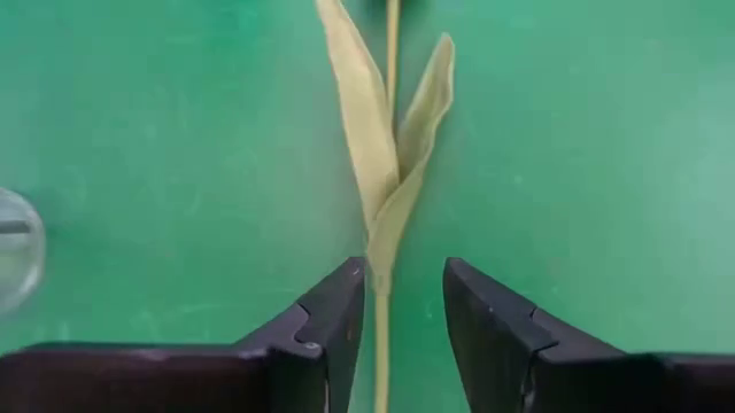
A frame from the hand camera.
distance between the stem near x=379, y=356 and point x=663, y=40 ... 170 mm
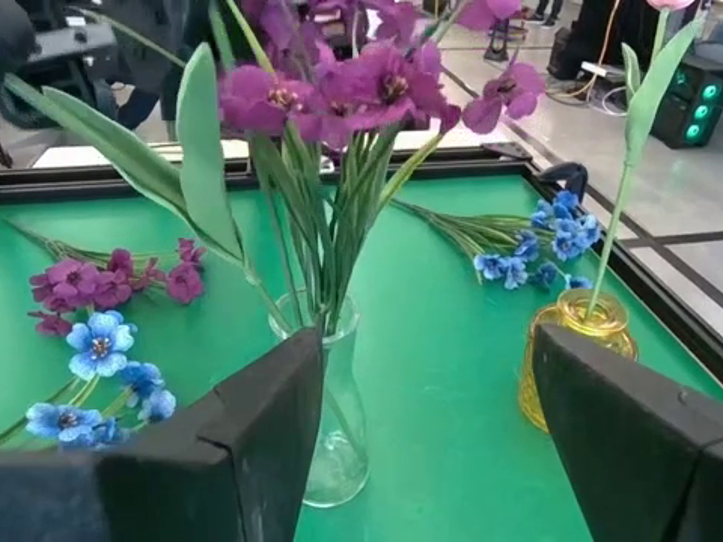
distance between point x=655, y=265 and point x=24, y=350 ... 2104 mm
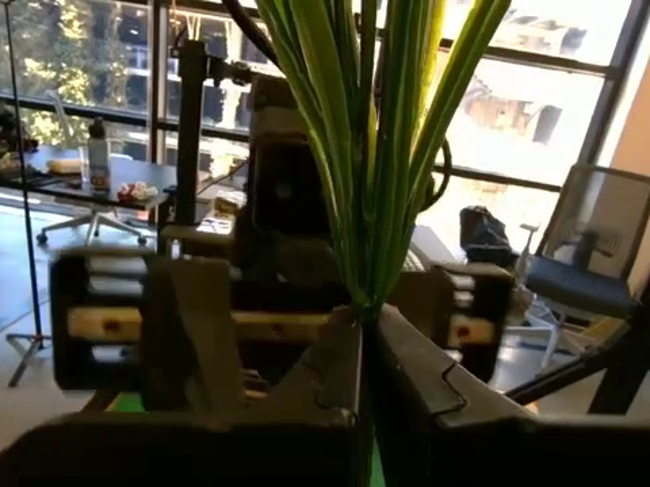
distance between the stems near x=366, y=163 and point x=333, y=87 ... 17 mm
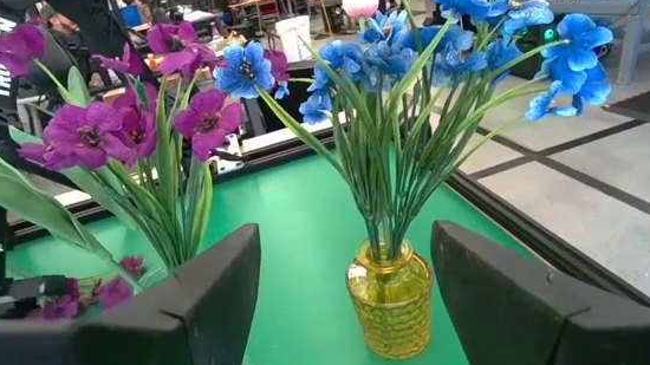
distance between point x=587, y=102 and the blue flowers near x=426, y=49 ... 105 mm
